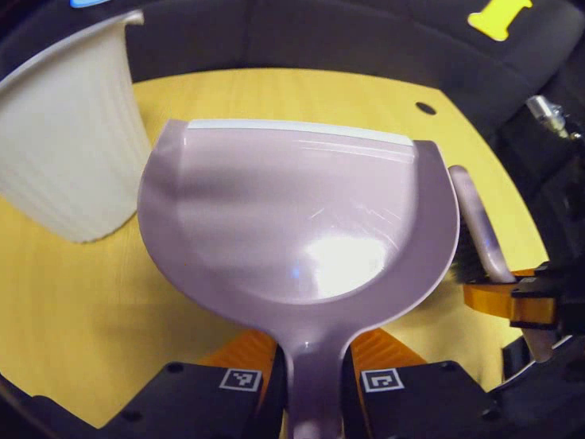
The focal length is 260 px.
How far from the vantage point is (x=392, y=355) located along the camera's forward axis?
0.287ft

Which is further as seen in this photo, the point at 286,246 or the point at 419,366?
the point at 286,246

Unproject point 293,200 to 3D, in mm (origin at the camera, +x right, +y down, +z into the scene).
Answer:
(1, -14, 163)

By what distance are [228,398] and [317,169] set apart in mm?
153

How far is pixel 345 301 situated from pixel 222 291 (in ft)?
0.235

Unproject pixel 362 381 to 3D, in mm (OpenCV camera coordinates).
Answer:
(23, 63, 69)

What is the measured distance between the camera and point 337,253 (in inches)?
6.05

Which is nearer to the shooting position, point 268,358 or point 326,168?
point 268,358

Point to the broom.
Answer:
[478,222]

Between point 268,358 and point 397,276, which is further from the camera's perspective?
point 397,276

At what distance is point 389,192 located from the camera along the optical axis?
0.165 meters

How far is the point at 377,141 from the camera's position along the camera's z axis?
16.8cm

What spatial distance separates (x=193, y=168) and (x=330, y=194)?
0.096 m

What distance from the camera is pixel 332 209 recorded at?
0.533 ft

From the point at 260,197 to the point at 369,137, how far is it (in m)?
0.091

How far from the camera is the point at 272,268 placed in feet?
0.491

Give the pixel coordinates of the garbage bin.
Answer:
(57,149)

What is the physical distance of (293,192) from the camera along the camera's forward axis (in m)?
0.164

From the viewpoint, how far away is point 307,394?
0.086 metres

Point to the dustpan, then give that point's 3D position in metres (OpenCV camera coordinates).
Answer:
(296, 213), at (0.003, -0.004, 0.161)
